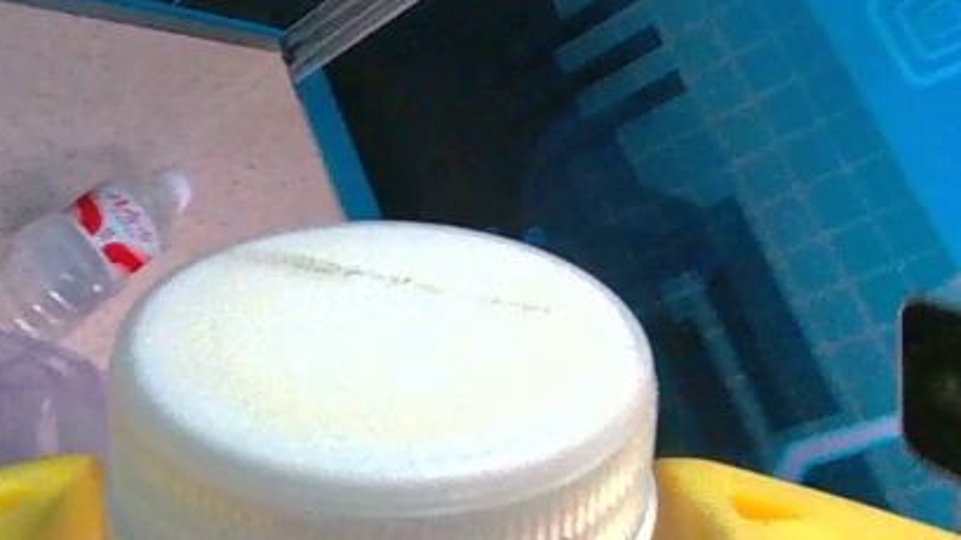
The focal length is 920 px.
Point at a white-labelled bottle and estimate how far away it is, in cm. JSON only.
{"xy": [69, 261], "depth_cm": 49.0}
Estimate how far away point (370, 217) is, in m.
0.867
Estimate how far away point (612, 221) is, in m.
0.756
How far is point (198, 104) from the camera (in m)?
0.734
